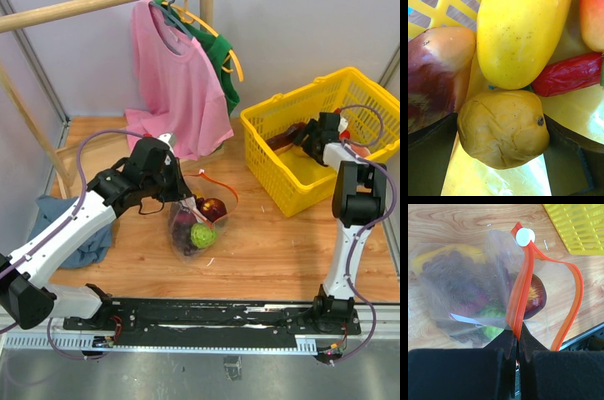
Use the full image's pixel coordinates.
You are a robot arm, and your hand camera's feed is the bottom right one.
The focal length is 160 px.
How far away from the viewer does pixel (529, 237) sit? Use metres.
0.132 m
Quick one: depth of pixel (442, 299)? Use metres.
0.312 m
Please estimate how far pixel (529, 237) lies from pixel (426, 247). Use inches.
9.6 in
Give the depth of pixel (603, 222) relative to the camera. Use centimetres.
28.6 cm
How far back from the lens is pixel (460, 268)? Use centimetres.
32.0 cm
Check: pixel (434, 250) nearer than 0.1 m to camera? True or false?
False
